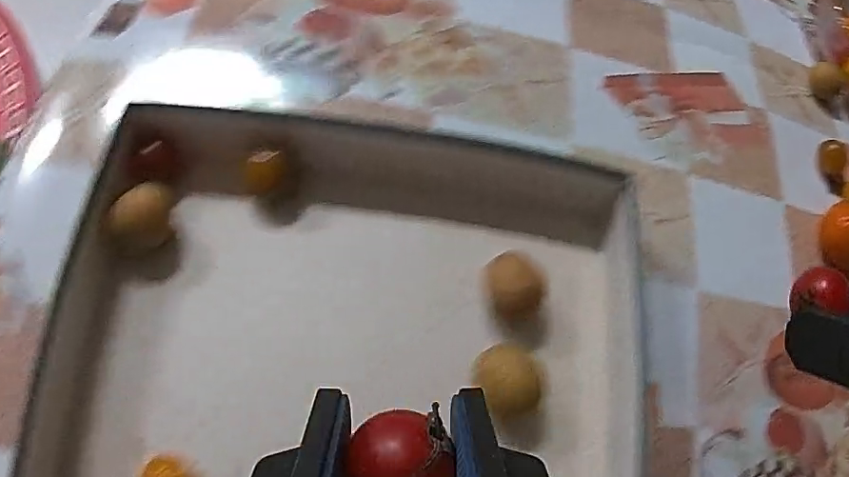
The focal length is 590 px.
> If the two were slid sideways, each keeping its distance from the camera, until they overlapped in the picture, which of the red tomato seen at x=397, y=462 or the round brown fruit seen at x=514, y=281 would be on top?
The red tomato.
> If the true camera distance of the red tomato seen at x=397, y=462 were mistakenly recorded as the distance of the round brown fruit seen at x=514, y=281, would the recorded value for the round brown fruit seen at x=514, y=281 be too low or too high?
Too low.
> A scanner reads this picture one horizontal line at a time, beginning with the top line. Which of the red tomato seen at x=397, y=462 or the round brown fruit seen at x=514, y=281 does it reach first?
The round brown fruit.
